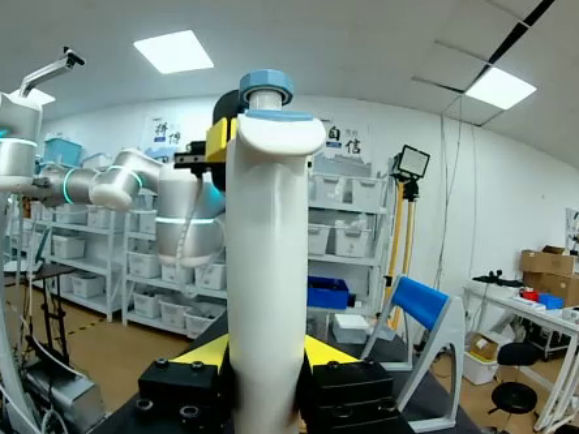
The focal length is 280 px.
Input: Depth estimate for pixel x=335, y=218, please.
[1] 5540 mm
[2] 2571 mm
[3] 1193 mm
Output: 2
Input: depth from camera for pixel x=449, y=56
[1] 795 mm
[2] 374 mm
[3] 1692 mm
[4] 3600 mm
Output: 3
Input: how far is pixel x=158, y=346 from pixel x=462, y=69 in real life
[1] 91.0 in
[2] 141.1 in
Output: 2
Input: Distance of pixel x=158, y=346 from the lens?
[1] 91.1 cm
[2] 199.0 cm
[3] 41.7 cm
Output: 2
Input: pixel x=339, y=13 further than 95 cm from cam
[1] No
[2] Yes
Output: 2
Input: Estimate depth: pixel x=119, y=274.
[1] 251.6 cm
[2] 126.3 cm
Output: 1
